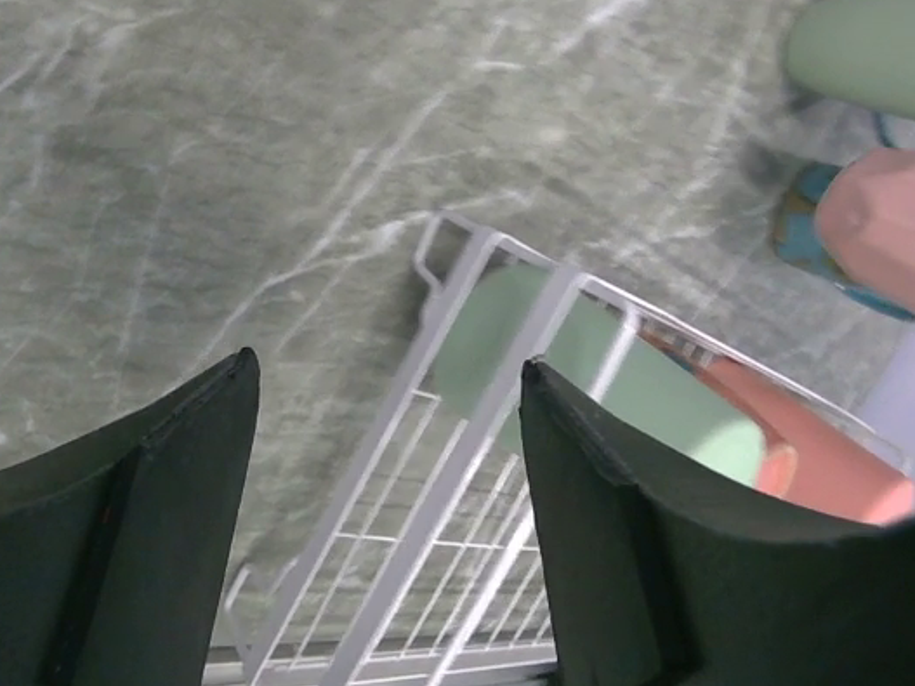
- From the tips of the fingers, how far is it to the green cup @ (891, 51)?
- Approx. 40.4 cm
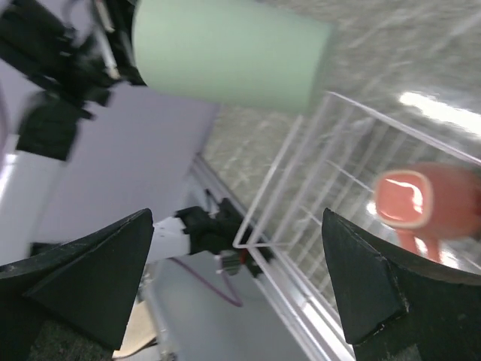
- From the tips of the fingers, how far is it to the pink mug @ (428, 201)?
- Approx. 17.5 cm
